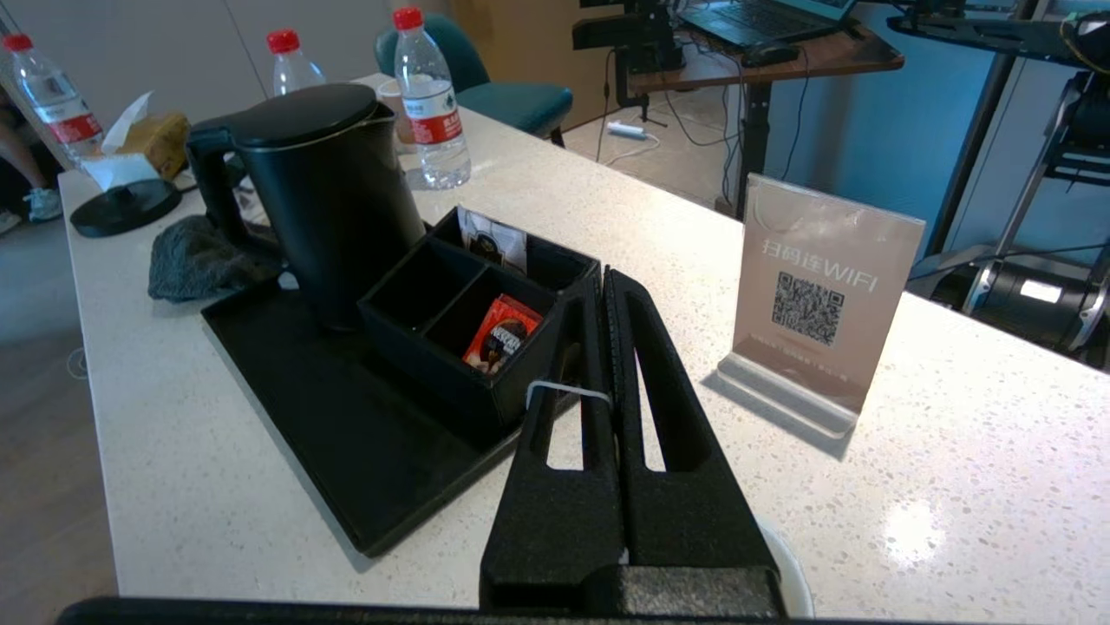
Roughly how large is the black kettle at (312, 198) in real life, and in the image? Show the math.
Actual span ≈ 21.4 cm
Endpoints: (278, 97), (356, 328)
Span in pixels = √((356 - 278)² + (328 - 97)²) = 244 px
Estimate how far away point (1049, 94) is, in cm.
112.3
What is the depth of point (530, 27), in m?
2.492
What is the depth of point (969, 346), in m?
0.424
